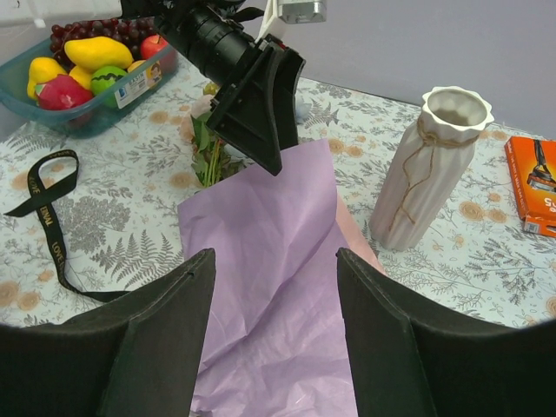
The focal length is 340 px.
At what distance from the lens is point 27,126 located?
68.4cm

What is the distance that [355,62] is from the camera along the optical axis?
2.359ft

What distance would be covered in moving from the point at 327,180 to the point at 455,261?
0.262 meters

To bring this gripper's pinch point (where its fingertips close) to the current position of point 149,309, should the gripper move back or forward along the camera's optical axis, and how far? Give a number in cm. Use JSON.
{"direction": "back", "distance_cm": 6.8}

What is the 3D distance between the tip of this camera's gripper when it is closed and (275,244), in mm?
254

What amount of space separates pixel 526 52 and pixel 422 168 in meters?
0.409

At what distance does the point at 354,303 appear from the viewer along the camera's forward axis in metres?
0.114

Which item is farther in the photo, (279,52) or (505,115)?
(505,115)

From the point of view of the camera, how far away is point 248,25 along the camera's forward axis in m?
0.751

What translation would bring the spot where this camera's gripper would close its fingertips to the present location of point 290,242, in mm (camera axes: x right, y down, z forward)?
(15, 16, 244)

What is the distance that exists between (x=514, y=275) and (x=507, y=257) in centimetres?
3.0

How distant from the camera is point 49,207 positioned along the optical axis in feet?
1.854

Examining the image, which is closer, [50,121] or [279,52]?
[279,52]

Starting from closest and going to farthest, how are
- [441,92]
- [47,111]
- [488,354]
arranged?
[488,354] → [441,92] → [47,111]

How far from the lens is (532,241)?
1.734ft

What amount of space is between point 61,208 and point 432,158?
56.8cm

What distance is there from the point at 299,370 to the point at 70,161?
1.786 ft

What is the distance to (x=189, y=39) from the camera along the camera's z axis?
333 mm

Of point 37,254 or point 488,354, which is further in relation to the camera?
point 37,254

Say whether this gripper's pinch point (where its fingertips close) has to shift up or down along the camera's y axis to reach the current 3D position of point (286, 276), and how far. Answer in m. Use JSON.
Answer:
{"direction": "down", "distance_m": 0.056}

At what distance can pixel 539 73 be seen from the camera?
0.597m

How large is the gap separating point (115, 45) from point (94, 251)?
1.393 ft

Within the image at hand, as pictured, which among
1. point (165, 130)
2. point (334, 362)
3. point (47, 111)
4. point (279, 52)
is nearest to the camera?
point (279, 52)

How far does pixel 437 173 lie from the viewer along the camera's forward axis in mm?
368

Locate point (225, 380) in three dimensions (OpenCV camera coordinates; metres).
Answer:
(-0.065, 0.208, 0.418)

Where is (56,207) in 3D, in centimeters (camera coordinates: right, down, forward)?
(-37.4, -0.9, 56.9)

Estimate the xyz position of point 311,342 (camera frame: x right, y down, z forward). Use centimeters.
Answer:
(4.3, 17.0, 44.3)
